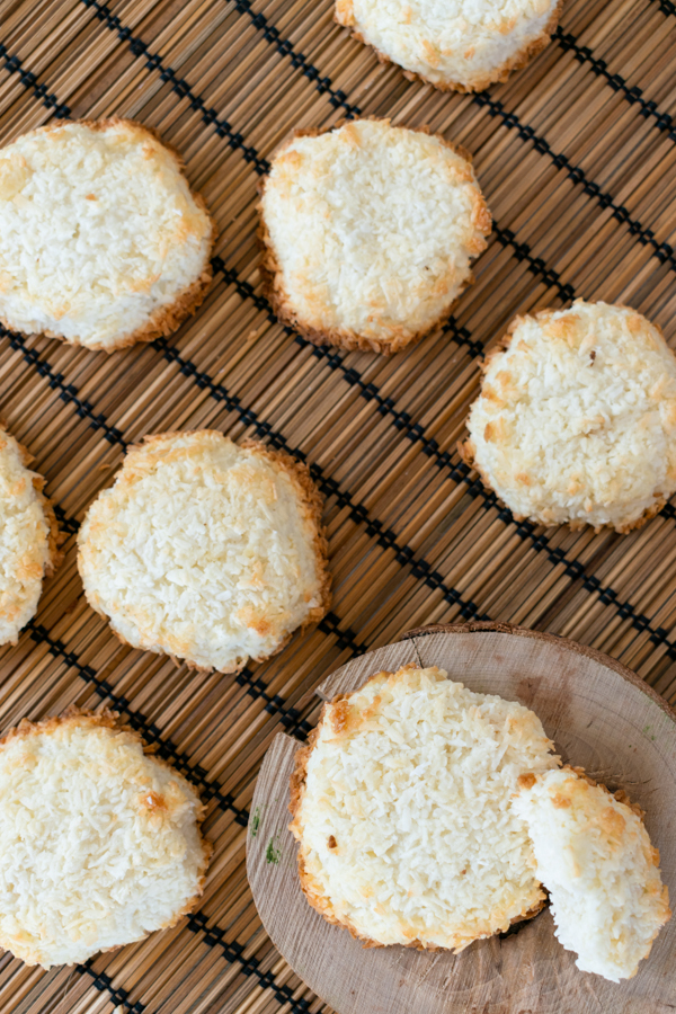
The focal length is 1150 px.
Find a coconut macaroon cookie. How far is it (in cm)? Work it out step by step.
Position in the image: (417, 810)
Edge pixels: (417, 945), (419, 670)
Size in pixels = sqrt((419 - 417)^2 + (945 - 670)^2) = 275 px
Physical size ≈ 6.6 cm
Distance from the camera = focal length * physical size / size in pixels = 1150 * 6.6 / 275 = 27.6 cm
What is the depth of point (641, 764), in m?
0.287
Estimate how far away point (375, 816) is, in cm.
27.7
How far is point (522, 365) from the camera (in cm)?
30.0
